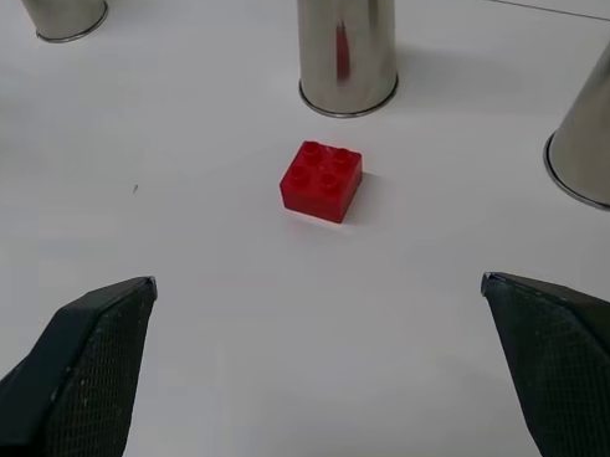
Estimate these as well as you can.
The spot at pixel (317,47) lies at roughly 26.7 centimetres from the camera.
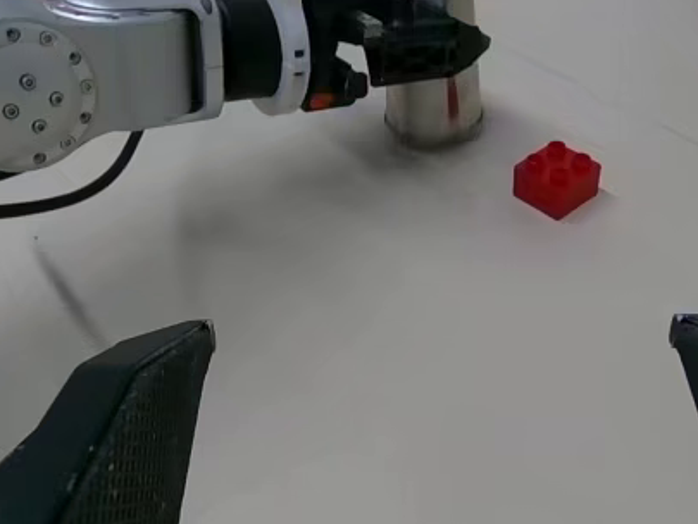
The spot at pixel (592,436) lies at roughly 24.2 centimetres from the camera.
